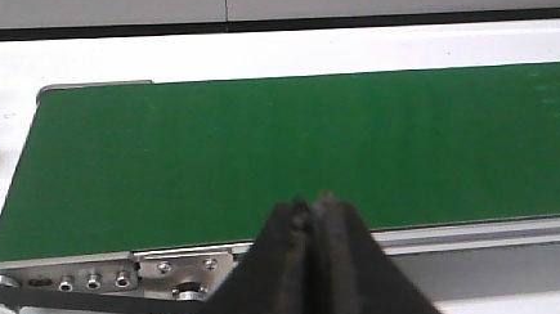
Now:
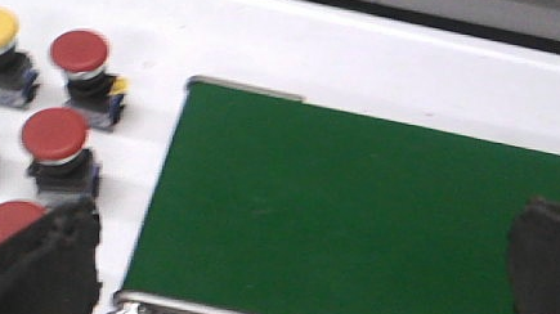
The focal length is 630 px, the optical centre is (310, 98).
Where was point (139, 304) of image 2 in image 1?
[3, 275]
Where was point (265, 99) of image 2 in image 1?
[115, 90]
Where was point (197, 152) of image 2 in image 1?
[51, 143]
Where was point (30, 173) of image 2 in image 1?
out of view
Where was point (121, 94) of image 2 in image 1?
out of view
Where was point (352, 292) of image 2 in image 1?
[220, 214]
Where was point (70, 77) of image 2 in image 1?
out of view
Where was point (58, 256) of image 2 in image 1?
on the gripper
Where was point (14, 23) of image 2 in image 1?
out of view
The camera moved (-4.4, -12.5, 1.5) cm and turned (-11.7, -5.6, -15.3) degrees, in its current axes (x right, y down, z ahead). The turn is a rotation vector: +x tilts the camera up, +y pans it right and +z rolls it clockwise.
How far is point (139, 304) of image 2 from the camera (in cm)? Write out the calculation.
Same point in image 1: (3, 275)
Lens distortion: small
Corrected for the turn = (3, 275) rotated by (11.7, 5.6, 15.3) degrees = (65, 66)
Parallax in y = 66 - 304 = -238 px
Pixels from centre = 66 - 98 = -32 px
Depth = (focal length × move down - pixels from centre × move ahead) / parallax = (630 × (-12.5) - (-32) × 1.5) / (-238) = (-7875 - (-48)) / (-238) = -7827 / (-238) = 32.9 cm
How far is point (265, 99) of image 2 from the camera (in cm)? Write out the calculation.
Same point in image 1: (115, 90)
Lens distortion: small
Corrected for the turn = (115, 90) rotated by (11.7, 5.6, 15.3) degrees = (201, -82)
Parallax in y = -82 - 99 = -181 px
Pixels from centre = -82 - 98 = -180 px
Depth = (focal length × move down - pixels from centre × move ahead) / parallax = (630 × (-12.5) - (-180) × 1.5) / (-181) = (-7875 - (-270)) / (-181) = -7605 / (-181) = 42.0 cm
